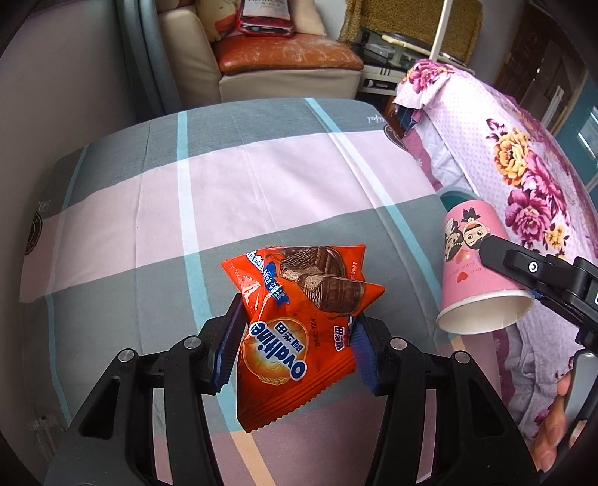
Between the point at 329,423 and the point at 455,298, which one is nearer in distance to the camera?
the point at 455,298

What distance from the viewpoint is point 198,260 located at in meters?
0.193

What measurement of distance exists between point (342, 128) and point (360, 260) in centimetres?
25.7

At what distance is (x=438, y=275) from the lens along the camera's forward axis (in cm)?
20.0

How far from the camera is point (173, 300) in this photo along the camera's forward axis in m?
0.174

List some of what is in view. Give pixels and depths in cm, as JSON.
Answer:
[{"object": "orange cushion", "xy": [288, 56], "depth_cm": 69.8}, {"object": "orange Ovaltine snack wrapper", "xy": [295, 325], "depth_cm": 8.7}, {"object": "striped tablecloth", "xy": [224, 194], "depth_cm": 22.7}]

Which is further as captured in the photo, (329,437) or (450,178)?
(450,178)

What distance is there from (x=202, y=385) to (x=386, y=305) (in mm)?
168

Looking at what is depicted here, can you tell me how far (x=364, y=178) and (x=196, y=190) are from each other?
190mm

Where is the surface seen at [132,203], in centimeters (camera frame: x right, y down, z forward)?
(-18.6, -4.6, 21.7)

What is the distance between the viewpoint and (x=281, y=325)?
0.284 ft

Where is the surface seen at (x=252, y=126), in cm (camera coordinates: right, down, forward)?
(-5.6, -16.2, 28.6)

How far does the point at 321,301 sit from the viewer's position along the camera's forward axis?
0.088 meters

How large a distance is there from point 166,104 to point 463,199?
979mm

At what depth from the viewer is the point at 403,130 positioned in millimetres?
645

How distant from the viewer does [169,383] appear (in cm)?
5.1

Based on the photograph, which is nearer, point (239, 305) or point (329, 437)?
point (239, 305)

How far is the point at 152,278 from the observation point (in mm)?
181
